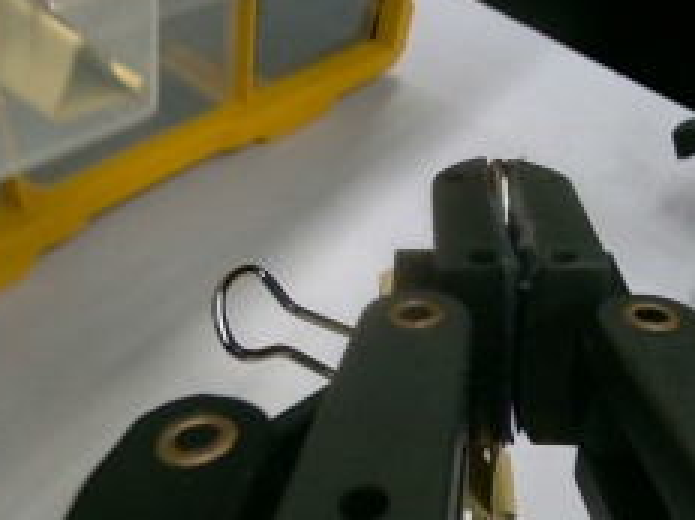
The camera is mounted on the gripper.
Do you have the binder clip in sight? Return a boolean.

True

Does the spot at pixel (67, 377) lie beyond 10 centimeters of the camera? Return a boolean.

True

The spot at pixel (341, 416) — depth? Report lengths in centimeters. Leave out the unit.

6.5

